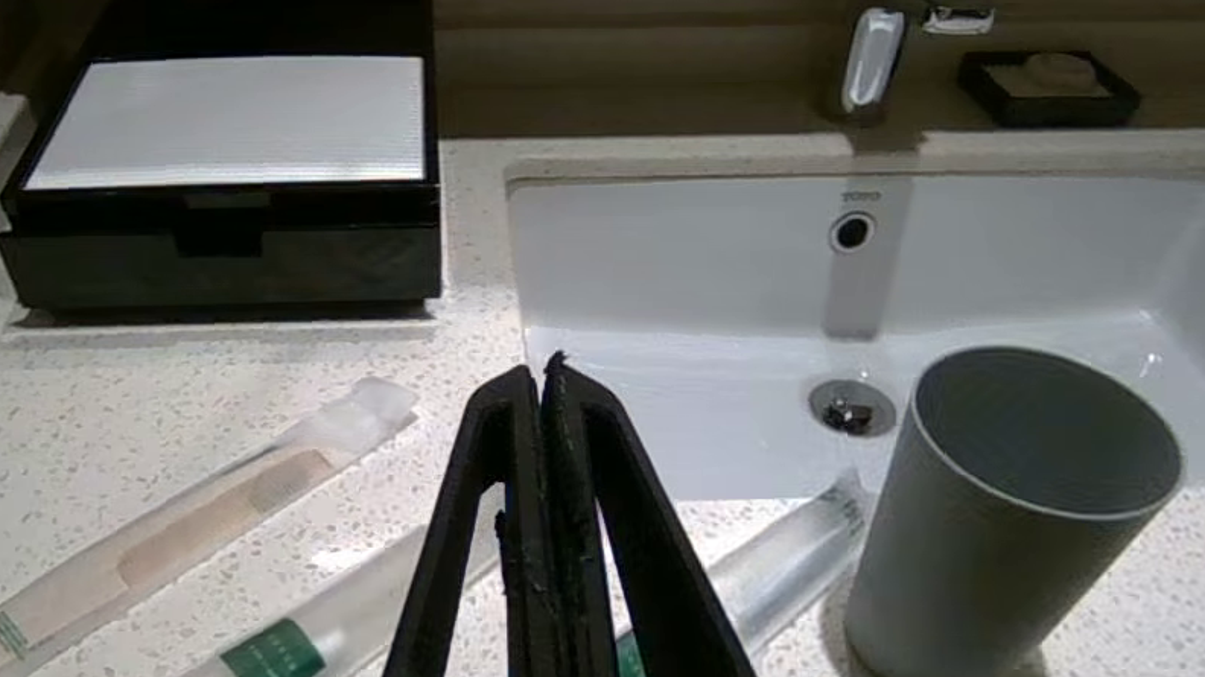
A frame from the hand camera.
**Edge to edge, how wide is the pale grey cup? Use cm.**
7.0 cm

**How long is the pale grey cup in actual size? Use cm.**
12.2 cm

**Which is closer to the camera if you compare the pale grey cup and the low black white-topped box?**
the pale grey cup

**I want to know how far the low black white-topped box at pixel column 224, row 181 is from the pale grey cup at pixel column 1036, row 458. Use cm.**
36.8 cm

